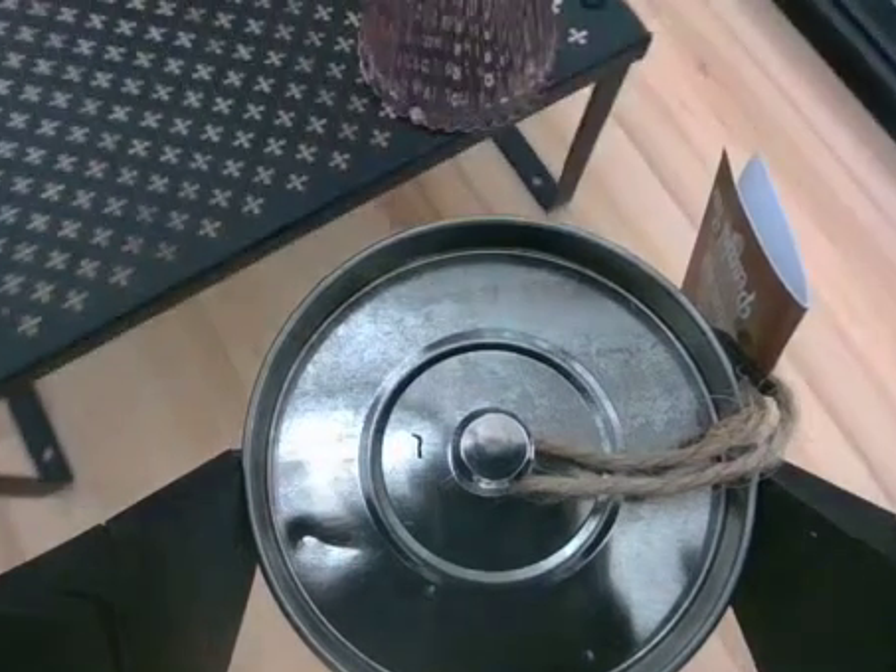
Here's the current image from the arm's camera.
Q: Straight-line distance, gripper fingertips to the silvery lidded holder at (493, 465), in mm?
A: Around 15mm.
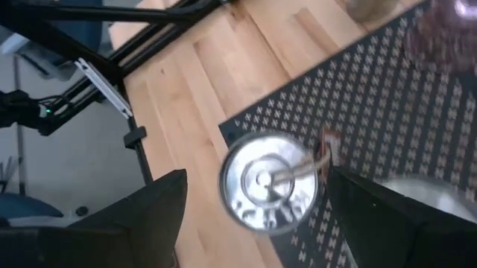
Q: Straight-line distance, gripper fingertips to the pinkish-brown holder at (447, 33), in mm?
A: Around 231mm.
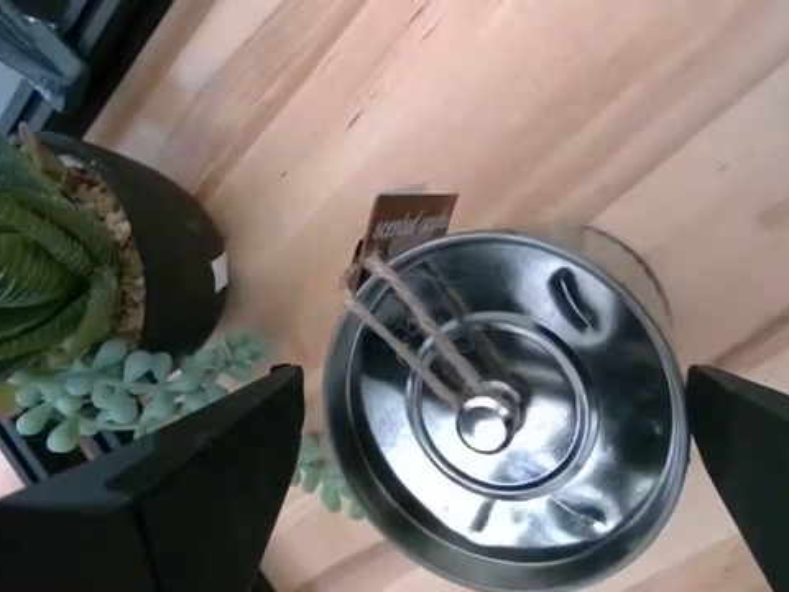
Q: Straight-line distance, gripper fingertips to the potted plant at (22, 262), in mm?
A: Around 125mm.
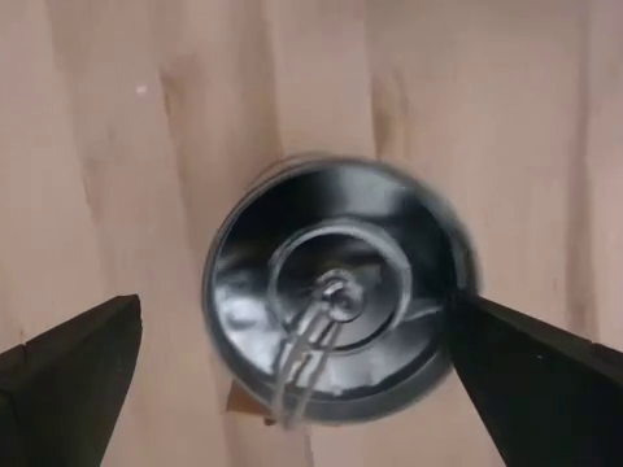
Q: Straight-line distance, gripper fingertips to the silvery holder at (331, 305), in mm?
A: Around 13mm.
